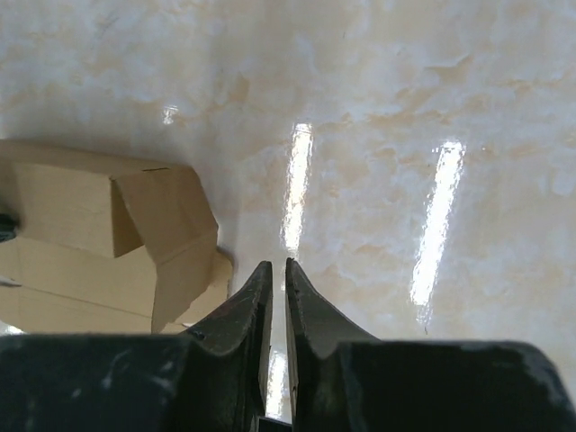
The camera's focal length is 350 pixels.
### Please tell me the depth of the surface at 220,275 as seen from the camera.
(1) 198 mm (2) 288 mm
2

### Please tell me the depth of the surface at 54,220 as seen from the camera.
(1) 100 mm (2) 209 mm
2

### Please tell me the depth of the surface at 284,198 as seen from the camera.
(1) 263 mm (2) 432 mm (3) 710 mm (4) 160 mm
1

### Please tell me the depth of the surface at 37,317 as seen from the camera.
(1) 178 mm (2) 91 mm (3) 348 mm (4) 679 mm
3

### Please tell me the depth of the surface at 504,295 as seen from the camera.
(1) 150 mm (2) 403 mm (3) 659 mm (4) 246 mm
4

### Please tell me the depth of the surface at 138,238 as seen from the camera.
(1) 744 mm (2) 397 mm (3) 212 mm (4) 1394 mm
3

